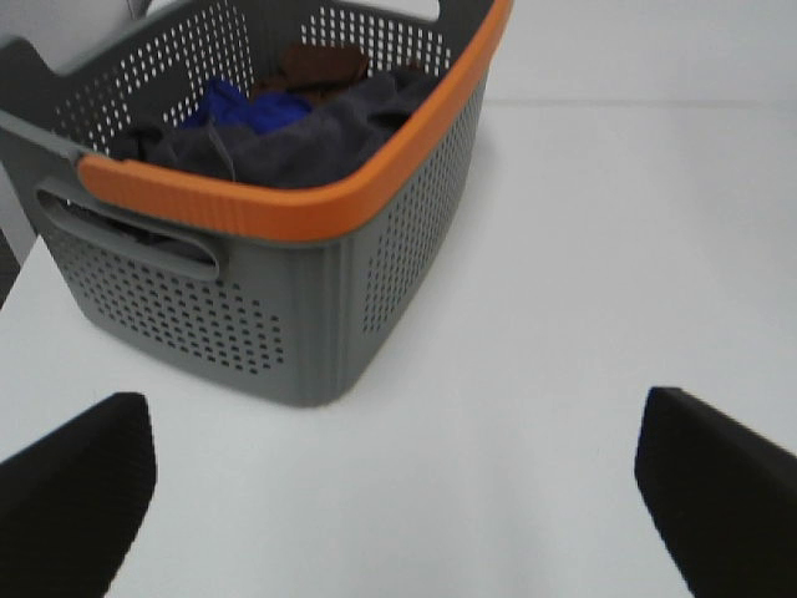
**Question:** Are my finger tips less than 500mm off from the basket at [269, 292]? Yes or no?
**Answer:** Yes.

